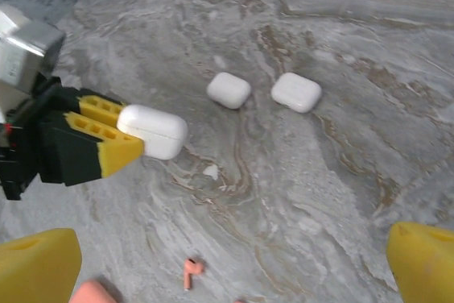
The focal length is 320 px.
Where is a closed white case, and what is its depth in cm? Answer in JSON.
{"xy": [152, 131], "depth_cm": 26.6}
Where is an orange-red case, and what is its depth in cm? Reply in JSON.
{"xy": [92, 300], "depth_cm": 33.8}
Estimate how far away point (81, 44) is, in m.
0.618
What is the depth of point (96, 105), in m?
0.271
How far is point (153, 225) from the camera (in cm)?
38.2
